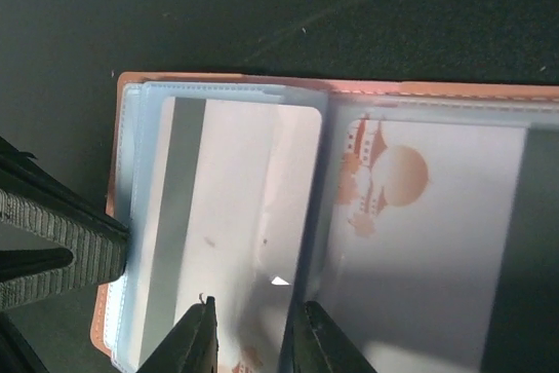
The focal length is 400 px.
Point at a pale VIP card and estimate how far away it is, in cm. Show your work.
Location: (427, 190)
Edges: (328, 248), (496, 281)
Apparent size = √((496 − 328)² + (281 − 248)²) = 171 px
Real size ≈ 3.3 cm
Distance = focal length × real size ÷ apparent size = 400 × 3.3 ÷ 171 = 7.7 cm
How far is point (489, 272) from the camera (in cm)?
7.3
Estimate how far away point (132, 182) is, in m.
0.131
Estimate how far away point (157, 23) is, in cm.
14.6
